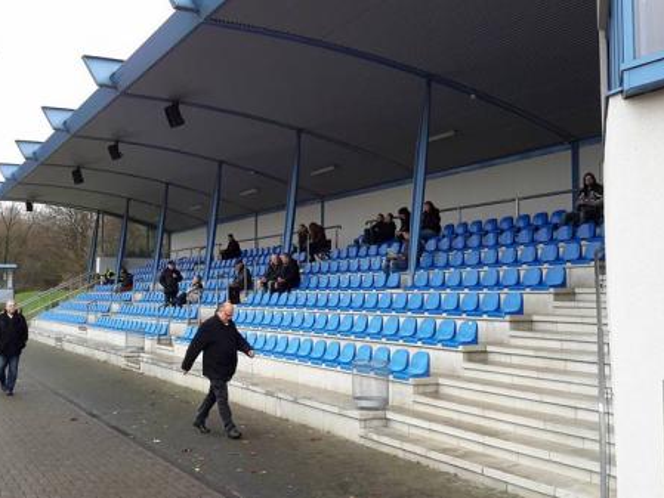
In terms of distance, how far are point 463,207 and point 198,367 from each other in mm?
7742

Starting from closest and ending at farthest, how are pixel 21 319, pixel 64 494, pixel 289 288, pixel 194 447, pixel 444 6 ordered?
pixel 64 494
pixel 194 447
pixel 444 6
pixel 21 319
pixel 289 288

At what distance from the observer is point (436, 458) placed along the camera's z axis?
279 inches

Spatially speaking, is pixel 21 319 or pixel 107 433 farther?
pixel 21 319

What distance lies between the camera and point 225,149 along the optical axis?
2023cm

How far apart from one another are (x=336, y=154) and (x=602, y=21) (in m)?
13.4

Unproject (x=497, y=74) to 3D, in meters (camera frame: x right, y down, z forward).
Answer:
(3.01, -3.17, 12.78)

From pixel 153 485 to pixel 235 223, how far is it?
25.7m

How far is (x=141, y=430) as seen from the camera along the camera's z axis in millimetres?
9401

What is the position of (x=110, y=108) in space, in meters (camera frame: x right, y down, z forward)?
(-5.29, -3.35, 16.72)

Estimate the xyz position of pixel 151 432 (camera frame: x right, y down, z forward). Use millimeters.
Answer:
(-2395, 2434, 9308)

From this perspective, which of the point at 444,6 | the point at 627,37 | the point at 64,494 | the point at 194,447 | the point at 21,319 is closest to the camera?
the point at 627,37

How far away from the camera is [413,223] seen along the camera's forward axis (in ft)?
45.0

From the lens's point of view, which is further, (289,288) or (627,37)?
(289,288)

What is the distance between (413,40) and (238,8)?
296cm

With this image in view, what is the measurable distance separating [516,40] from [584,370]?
589 cm

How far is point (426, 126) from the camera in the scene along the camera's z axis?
13.6 meters

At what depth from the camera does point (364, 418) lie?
330 inches

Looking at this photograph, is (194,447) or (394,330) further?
(394,330)

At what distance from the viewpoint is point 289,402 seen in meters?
10.00

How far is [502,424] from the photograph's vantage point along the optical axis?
7.37m

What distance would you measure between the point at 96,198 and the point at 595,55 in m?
24.7

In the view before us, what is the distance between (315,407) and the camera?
9.36 metres
